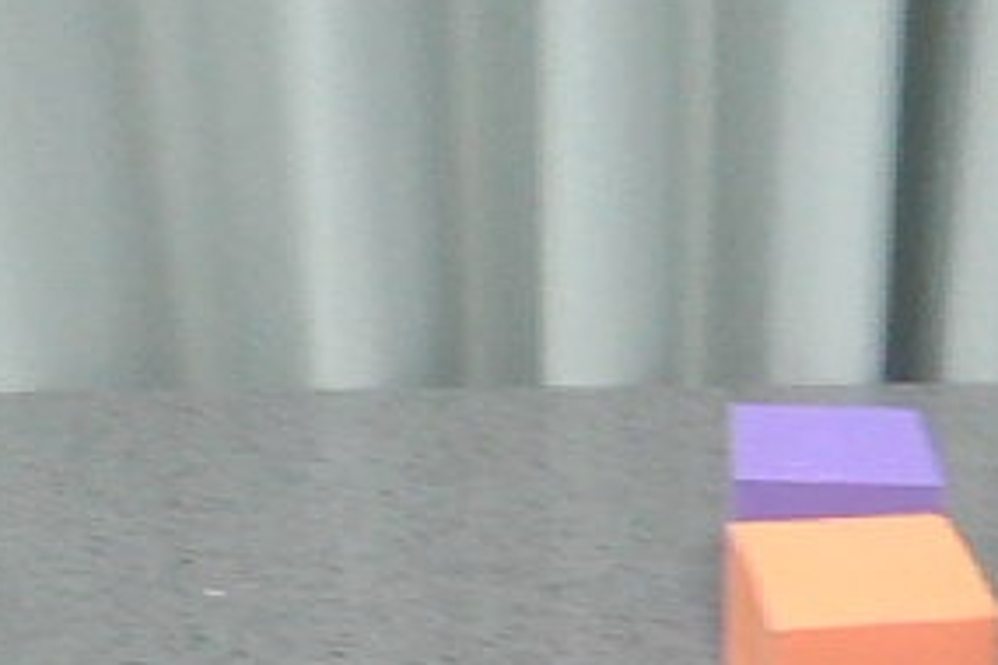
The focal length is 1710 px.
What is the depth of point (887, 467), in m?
0.504
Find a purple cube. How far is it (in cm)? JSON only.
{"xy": [803, 456], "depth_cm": 51.0}
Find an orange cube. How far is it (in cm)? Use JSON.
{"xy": [859, 621], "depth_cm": 41.3}
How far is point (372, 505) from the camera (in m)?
0.608
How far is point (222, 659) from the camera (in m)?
0.510
